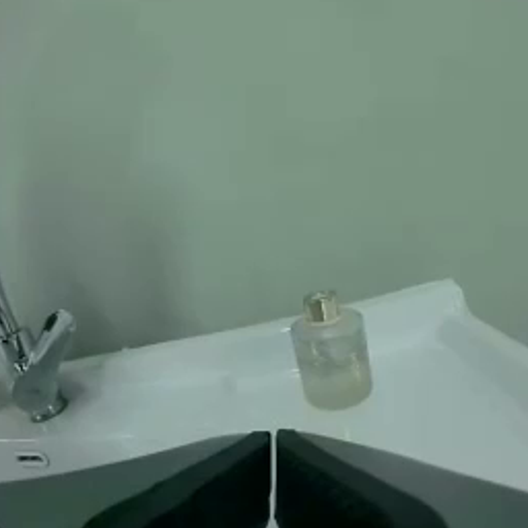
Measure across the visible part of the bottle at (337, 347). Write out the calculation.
True size ≈ 6.3 cm
Endpoints: (295, 356), (366, 342)
Size in pixels = √((366 − 295)² + (356 − 342)²) = 72 px
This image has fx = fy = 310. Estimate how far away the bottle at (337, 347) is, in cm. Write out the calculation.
Depth = focal length × true size ÷ size in pixels = 310 × 6.3 ÷ 72 = 27.1 cm
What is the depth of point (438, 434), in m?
0.203
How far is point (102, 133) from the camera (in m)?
0.433
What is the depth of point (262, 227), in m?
0.461
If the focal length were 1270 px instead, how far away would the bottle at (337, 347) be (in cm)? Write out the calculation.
Depth = focal length × true size ÷ size in pixels = 1270 × 6.3 ÷ 72 = 111.1 cm
